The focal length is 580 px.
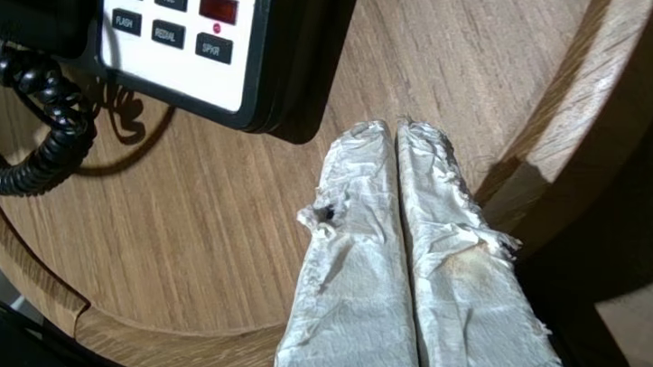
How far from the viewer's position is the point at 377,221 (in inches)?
3.60

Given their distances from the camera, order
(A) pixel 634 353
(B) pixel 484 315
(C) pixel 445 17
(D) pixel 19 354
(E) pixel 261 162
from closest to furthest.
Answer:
(B) pixel 484 315 → (C) pixel 445 17 → (E) pixel 261 162 → (D) pixel 19 354 → (A) pixel 634 353

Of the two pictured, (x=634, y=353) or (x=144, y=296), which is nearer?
(x=144, y=296)

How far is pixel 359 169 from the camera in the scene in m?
0.099

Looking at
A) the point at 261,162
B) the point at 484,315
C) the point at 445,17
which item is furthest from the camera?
the point at 261,162

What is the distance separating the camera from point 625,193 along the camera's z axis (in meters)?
0.675

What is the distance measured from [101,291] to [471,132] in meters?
0.190

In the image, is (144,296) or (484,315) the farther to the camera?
(144,296)

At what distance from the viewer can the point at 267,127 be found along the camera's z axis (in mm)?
189

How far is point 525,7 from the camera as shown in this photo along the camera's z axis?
0.165 metres

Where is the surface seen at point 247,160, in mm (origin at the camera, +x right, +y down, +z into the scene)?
(-30, -9, 223)

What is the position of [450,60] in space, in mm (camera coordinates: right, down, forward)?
(38, -38, 177)

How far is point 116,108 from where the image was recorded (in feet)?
0.862

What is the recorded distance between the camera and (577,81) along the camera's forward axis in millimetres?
154

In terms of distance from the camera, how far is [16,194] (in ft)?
0.984

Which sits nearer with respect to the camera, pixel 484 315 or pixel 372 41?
pixel 484 315

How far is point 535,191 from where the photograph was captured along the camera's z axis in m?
0.156

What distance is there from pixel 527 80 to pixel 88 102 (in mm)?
186

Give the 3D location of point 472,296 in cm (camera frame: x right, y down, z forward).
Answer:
(2.1, 1.6, 8.3)

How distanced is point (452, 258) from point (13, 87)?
8.81 inches

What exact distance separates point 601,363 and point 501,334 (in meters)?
0.724

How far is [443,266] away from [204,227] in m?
0.164
